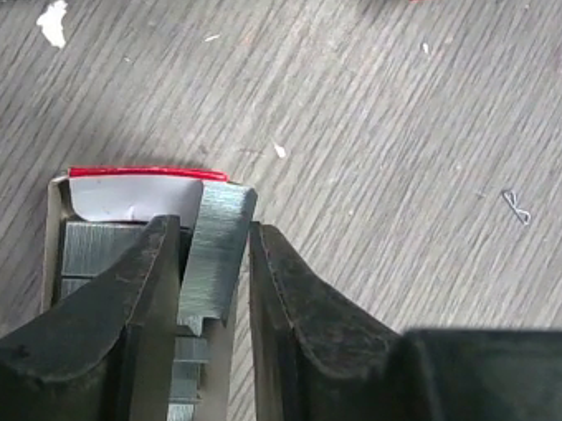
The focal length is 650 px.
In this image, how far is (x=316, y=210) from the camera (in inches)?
6.73

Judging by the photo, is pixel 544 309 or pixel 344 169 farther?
pixel 544 309

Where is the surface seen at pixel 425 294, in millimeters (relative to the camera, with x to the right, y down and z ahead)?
(40, 23, 186)

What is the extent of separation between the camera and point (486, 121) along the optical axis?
7.28 inches

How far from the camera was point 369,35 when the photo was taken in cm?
16.9

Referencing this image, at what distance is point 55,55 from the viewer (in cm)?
14.3

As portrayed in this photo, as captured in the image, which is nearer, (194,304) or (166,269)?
(166,269)

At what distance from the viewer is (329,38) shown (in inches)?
6.51

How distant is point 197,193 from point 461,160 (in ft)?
0.259

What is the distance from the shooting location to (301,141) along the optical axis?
0.167m

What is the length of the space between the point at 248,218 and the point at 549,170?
9.7cm

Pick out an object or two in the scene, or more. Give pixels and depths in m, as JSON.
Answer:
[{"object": "table", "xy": [435, 139], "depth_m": 0.180}, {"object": "small tray", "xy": [57, 245], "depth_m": 0.145}]

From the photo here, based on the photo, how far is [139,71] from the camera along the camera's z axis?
15.0 centimetres

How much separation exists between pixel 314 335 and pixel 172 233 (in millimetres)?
62

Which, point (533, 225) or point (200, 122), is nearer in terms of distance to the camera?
point (200, 122)

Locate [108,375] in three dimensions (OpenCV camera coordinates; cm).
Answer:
(-1.7, 1.6, 6.3)

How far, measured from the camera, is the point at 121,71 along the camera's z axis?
14.8 cm

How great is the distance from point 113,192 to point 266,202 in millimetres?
41
